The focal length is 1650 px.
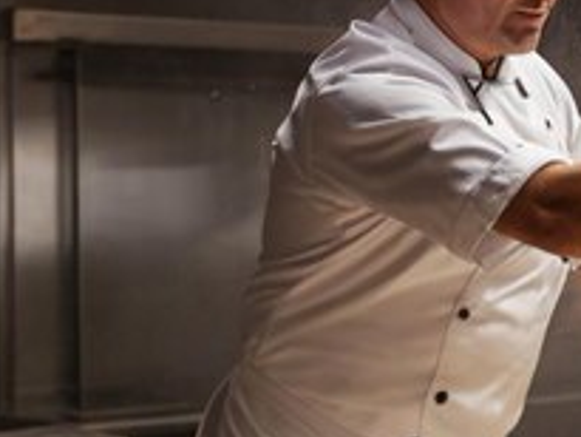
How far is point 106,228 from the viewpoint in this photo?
423cm

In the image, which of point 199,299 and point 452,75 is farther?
point 199,299

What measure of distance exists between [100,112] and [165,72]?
0.21 metres

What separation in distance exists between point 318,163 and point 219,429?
0.54m

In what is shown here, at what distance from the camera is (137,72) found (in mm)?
4249

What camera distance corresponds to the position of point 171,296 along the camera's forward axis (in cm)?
430

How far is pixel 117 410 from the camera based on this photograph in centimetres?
415

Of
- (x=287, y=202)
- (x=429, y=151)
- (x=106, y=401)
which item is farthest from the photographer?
(x=106, y=401)

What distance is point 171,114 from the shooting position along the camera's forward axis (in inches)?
170

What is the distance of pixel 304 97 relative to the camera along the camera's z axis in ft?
7.00

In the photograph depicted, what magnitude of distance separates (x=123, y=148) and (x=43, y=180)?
0.22 metres

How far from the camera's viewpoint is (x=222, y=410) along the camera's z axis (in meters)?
2.46

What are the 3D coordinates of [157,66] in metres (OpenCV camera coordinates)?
(-0.34, -0.39, 4.27)

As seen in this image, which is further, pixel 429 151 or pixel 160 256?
pixel 160 256

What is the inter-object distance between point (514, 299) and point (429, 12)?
419mm

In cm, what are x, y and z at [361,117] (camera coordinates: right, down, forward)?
(9, -12, 201)

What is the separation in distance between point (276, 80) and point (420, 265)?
228cm

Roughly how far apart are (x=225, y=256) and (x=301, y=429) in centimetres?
214

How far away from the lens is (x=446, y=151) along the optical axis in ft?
6.25

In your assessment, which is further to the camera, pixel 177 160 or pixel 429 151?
pixel 177 160

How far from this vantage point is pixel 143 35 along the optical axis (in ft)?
13.4

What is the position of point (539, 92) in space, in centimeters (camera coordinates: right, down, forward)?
(38, -19, 248)

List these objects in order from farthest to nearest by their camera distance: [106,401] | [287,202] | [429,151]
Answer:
1. [106,401]
2. [287,202]
3. [429,151]
